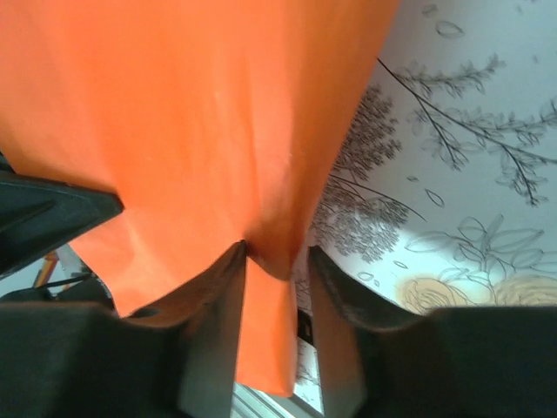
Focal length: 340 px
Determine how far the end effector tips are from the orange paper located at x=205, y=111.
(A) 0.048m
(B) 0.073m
(B) 0.073m
